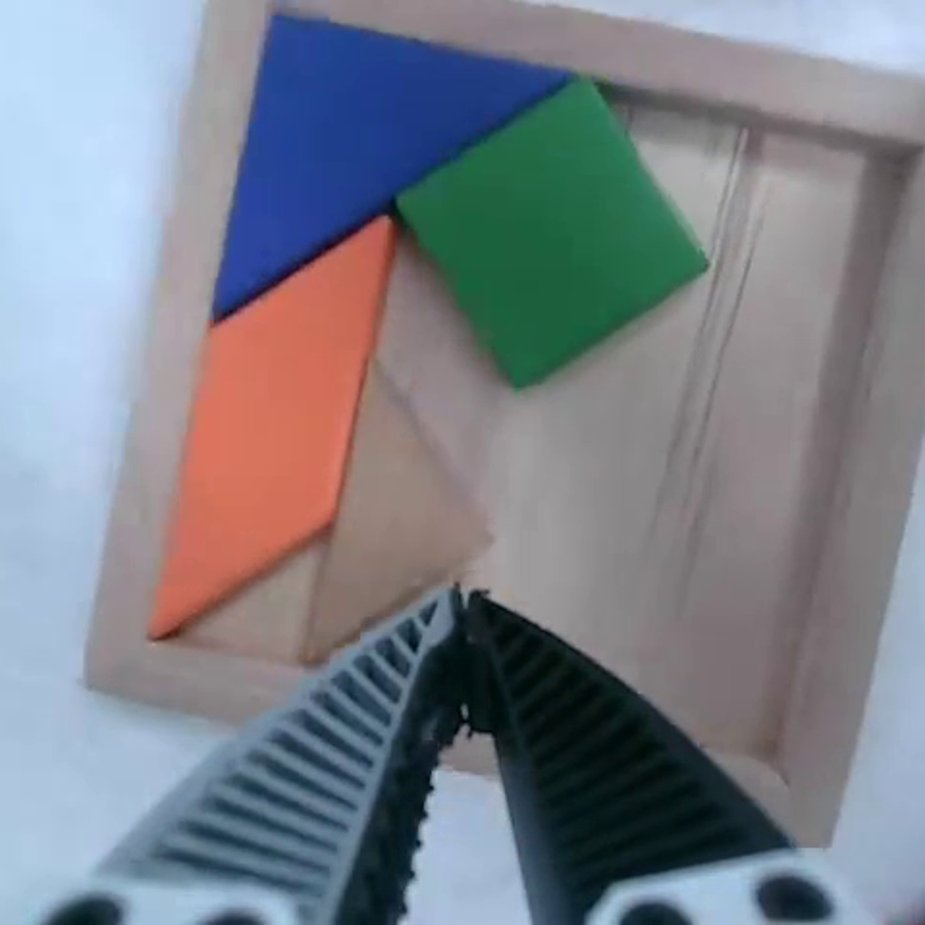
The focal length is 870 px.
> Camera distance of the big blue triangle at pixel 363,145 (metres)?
0.153
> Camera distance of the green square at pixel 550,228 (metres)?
0.150
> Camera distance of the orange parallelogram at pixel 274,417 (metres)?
0.154
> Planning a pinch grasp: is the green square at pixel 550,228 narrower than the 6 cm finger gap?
yes
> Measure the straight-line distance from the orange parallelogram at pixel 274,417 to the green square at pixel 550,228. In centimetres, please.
5.8
